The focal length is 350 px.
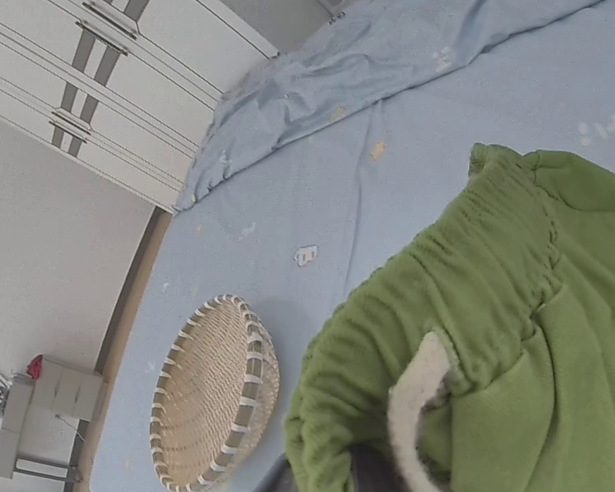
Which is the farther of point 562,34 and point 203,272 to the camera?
point 203,272

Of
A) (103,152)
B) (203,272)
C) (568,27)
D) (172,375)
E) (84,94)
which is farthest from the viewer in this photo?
(103,152)

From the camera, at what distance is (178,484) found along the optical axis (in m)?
0.36

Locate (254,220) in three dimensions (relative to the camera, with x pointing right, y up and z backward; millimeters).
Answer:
(-107, 52, -693)

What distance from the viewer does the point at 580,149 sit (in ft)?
0.93

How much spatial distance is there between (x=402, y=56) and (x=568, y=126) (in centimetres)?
31.4

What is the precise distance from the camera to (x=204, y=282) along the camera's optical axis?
28.39 inches

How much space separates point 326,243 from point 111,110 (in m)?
1.59

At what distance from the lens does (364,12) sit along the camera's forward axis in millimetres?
759

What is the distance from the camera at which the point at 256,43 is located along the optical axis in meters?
1.12

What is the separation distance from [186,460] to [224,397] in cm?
10.8

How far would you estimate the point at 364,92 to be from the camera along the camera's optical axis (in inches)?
23.27

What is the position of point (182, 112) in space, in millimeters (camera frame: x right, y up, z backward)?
(-569, 609, -1504)

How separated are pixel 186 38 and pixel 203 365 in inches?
45.52

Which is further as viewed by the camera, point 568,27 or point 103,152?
point 103,152

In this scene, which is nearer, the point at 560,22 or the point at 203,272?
the point at 560,22

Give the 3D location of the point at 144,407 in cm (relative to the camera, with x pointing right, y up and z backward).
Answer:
(-35.9, -34.6, -67.3)

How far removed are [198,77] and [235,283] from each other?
1054mm

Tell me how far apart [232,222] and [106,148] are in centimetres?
154.3

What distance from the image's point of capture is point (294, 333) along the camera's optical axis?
44.9 cm

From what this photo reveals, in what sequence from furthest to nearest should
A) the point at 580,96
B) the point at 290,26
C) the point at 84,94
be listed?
the point at 84,94
the point at 290,26
the point at 580,96

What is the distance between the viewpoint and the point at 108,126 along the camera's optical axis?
65.20 inches

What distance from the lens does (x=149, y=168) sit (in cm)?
195.5
